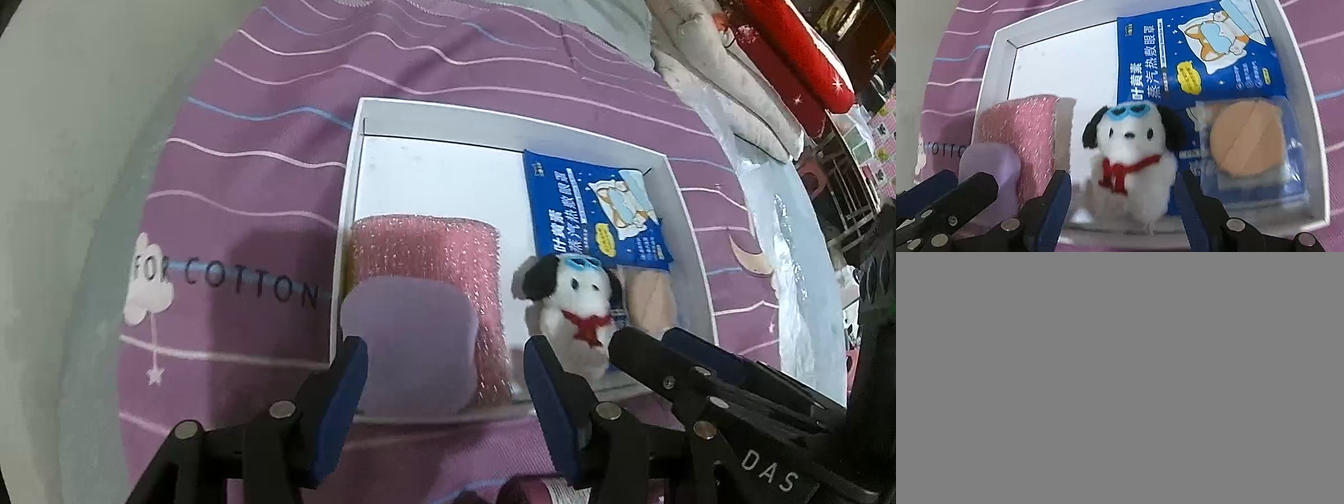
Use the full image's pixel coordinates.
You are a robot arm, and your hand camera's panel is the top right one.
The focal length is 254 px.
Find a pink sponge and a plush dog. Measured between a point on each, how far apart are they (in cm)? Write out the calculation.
Pink sponge: at (1021, 130), depth ≈ 18.4 cm
Plush dog: at (1133, 160), depth ≈ 14.8 cm
Difference in the image plane ≈ 8.4 cm
Depth difference = 18.4 − 14.8 = 3.6 cm
Distance = √(difference in the image plane² + depth difference²) = √(8.4² + 3.6²) = 9.1 cm
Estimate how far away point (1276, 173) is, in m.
0.136
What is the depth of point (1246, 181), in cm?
14.3
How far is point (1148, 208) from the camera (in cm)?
14.6
